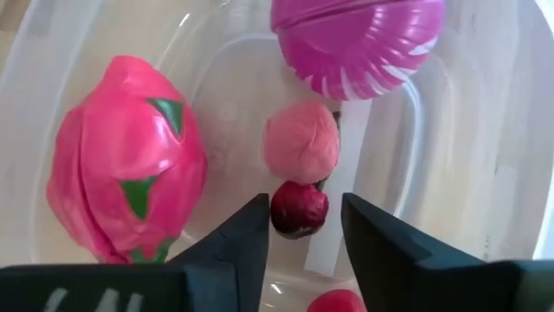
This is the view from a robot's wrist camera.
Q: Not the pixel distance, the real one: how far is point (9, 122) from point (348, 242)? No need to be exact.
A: Approximately 7 inches
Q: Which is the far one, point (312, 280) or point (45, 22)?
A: Point (45, 22)
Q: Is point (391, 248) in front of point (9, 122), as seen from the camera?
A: Yes
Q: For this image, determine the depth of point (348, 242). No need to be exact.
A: Approximately 4 inches
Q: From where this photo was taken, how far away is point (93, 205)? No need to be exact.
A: Approximately 4 inches
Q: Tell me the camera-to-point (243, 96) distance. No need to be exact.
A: Approximately 6 inches
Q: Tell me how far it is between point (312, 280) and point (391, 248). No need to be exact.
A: Approximately 3 inches
